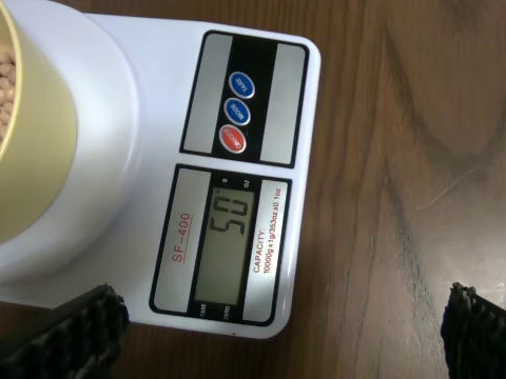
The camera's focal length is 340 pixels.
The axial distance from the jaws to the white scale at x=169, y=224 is 0.064 m.
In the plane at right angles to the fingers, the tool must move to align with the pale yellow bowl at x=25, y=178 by 0.089 m to the left and 0.024 m up.
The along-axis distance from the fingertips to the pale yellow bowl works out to 0.035 m.
